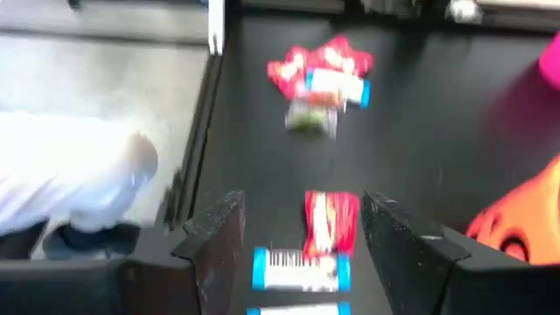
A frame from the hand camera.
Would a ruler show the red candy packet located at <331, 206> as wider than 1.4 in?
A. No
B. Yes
B. Yes
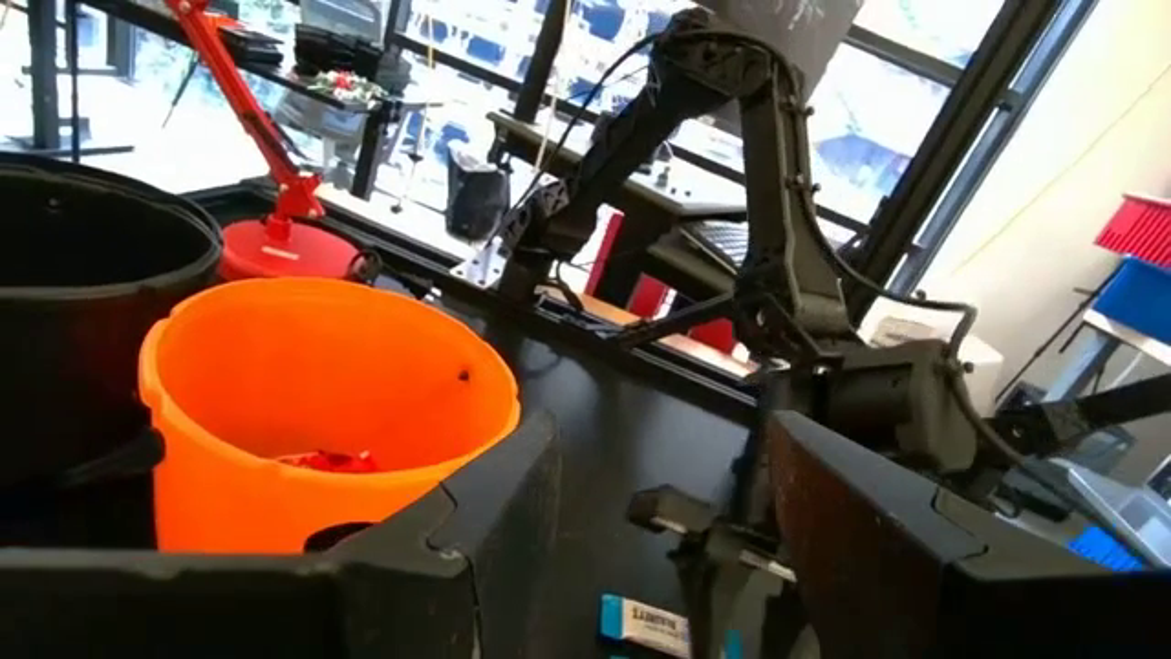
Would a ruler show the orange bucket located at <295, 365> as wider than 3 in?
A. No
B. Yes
B. Yes
